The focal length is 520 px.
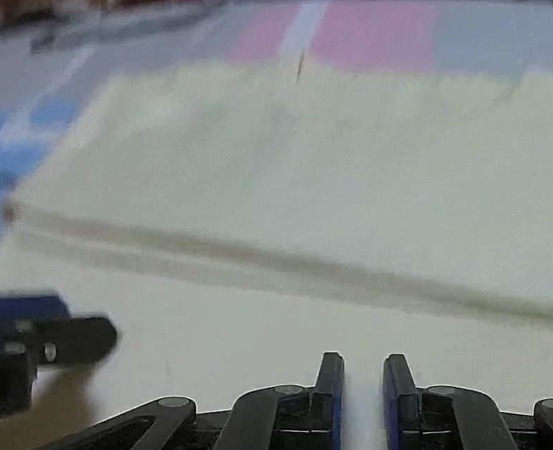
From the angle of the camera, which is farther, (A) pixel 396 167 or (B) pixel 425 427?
(A) pixel 396 167

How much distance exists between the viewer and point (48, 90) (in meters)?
0.433

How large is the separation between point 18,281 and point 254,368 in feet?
0.472

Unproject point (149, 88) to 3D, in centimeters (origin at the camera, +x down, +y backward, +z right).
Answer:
(-9.7, -36.1, -9.3)

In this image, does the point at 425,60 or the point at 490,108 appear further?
the point at 425,60

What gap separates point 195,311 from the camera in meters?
0.206

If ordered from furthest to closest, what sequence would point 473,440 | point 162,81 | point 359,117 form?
point 162,81 > point 359,117 > point 473,440

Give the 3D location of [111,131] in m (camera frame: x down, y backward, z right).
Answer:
(-0.062, -0.334, -0.112)

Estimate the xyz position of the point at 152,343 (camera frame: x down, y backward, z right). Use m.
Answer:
(0.046, -0.199, -0.050)

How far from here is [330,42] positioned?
370 millimetres

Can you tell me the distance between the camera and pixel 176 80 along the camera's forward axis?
362mm

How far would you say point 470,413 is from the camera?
0.084 m

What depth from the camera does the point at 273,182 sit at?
9.95 inches

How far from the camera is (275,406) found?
9.4cm

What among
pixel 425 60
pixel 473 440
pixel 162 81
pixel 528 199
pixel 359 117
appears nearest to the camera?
pixel 473 440

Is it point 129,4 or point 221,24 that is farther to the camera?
point 129,4

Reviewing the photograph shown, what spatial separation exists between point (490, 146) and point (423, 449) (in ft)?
0.600

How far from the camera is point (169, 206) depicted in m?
0.259

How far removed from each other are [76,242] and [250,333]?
118mm

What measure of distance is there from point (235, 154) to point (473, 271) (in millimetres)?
145

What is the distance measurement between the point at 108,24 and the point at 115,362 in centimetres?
44.3

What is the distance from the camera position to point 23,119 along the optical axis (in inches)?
15.80

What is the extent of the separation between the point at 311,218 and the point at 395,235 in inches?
1.52
